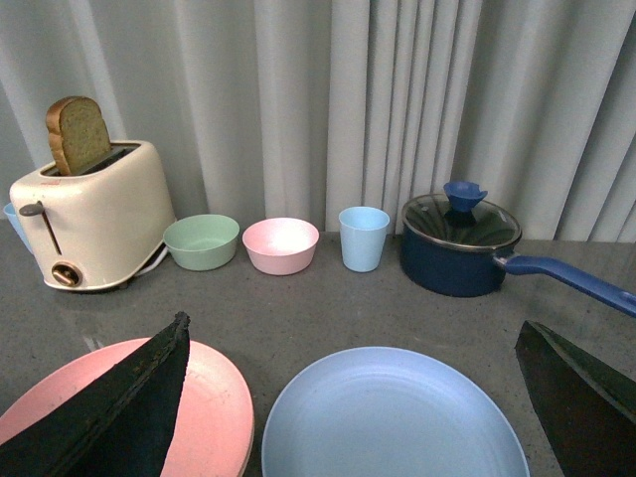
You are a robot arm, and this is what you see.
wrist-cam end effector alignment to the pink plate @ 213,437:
left: 106 mm, down: 269 mm
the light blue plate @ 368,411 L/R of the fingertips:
right
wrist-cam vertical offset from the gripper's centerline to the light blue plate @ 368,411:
down: 273 mm
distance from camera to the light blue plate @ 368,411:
393 mm
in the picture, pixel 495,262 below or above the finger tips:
above
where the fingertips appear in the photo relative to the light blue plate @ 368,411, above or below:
above
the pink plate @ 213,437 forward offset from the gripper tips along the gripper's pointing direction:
149 mm
